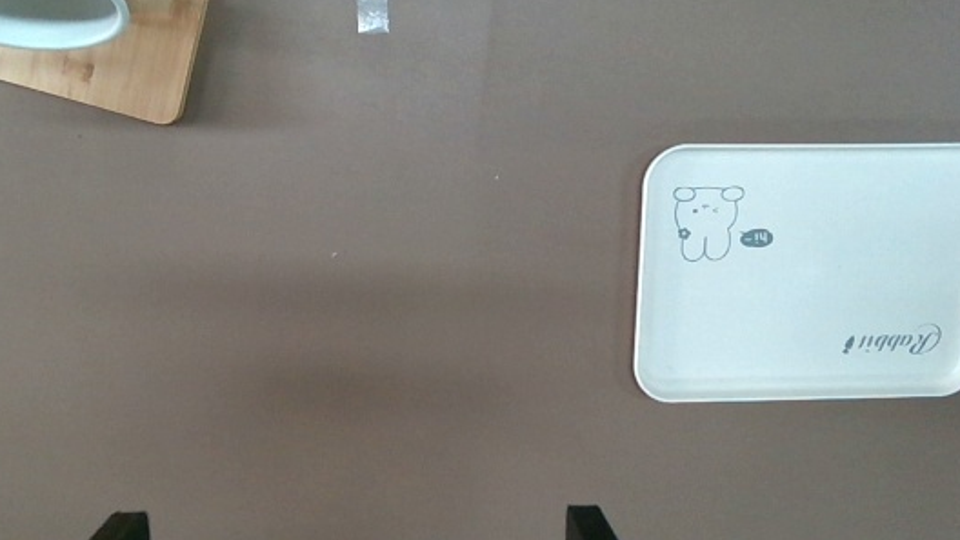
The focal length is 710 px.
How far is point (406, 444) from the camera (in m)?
0.607
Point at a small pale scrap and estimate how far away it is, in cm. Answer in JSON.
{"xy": [371, 4], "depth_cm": 54.6}
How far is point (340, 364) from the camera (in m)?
0.594
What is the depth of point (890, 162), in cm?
57.8
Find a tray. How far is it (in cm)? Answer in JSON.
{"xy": [811, 270], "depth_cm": 59.2}
